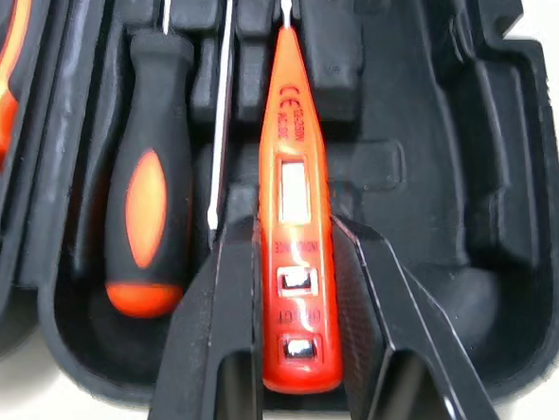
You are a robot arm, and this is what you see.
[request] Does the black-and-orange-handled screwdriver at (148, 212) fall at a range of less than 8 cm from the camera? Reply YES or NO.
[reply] NO
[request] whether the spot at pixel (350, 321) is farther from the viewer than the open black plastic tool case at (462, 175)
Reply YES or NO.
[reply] NO
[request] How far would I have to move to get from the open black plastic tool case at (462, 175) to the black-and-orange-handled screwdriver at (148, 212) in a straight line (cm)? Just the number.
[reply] 10.5
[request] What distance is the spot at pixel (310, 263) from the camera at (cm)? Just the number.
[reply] 8.8
